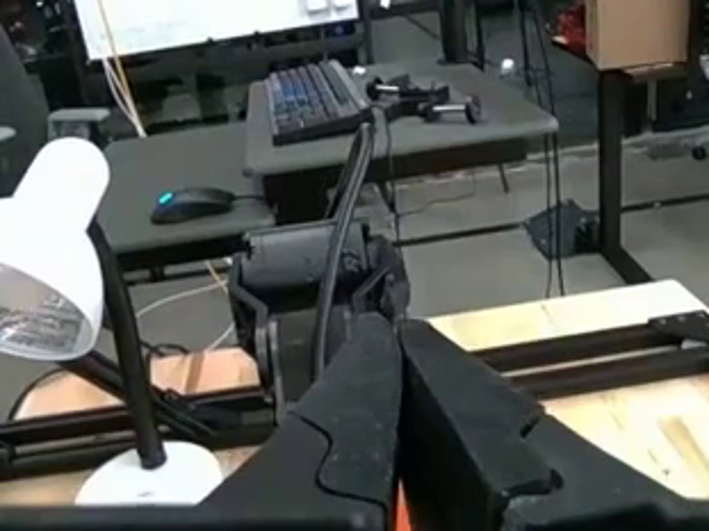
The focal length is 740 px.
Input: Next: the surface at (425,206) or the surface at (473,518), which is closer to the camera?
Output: the surface at (473,518)
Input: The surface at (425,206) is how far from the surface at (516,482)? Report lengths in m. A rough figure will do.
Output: approx. 3.38 metres
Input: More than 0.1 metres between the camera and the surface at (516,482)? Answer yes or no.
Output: no
